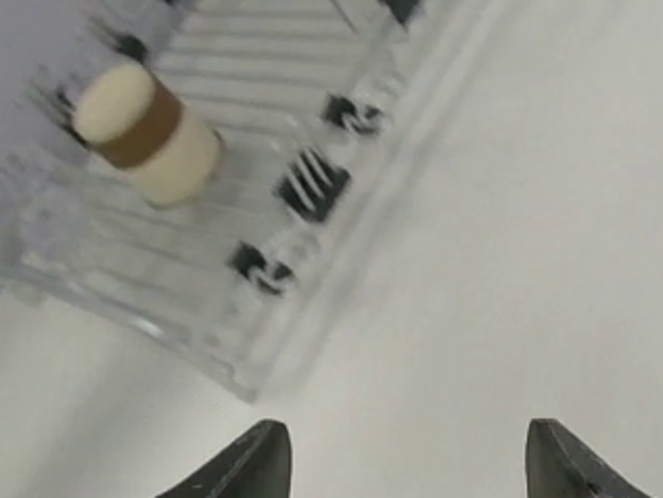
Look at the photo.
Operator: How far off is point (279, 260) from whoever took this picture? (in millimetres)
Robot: 517mm
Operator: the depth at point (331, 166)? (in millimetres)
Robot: 546mm
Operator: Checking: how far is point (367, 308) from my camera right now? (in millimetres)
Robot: 543mm
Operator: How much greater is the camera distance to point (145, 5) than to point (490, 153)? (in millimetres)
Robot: 229mm
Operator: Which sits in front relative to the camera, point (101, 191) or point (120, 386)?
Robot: Point (120, 386)
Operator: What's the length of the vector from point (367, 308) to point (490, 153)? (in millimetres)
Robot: 136mm
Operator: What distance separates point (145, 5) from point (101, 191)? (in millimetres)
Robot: 174mm
